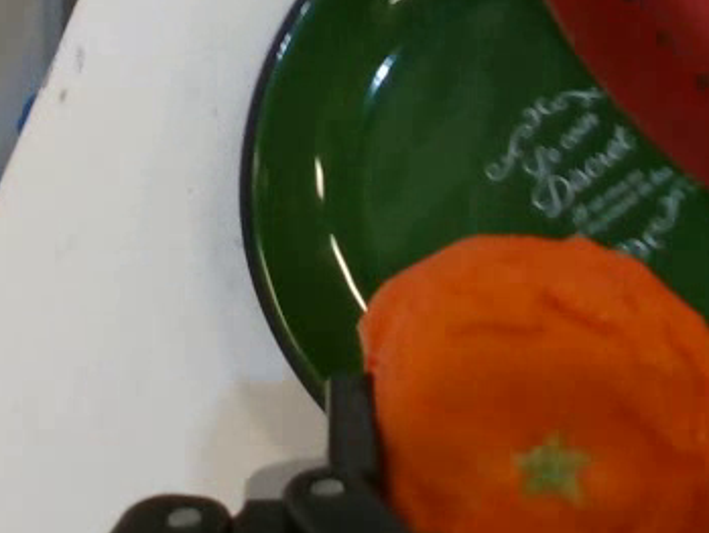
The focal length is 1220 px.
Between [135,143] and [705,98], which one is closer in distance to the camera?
[705,98]

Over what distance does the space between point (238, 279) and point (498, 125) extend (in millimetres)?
111

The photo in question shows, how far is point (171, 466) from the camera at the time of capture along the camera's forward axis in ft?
1.502

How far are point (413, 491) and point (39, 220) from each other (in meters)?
0.345

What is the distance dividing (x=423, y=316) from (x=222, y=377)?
0.290m

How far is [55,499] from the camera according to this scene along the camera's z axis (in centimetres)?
46.8

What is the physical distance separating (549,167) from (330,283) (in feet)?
0.285

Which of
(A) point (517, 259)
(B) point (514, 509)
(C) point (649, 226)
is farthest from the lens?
(C) point (649, 226)

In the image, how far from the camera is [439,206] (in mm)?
437

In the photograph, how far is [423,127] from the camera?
0.440 metres

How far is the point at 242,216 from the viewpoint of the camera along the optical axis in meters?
0.426

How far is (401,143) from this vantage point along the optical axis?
44.1 cm

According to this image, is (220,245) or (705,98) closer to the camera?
(705,98)

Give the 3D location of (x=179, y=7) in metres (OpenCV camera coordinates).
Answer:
(-0.067, -0.100, 0.467)

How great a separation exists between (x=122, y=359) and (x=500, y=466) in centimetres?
32.4

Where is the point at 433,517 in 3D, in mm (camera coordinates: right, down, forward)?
(10, 32, 160)

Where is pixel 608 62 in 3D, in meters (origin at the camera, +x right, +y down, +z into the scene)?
(0.083, -0.067, 0.402)

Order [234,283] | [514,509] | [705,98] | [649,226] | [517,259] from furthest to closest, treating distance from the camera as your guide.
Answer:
[234,283]
[649,226]
[705,98]
[517,259]
[514,509]

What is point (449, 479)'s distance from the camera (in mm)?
160

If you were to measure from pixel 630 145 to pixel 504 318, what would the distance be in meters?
0.269

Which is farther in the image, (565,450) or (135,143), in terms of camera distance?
(135,143)

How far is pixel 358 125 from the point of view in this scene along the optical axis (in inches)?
17.45

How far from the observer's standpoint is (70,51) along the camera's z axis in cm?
47.8
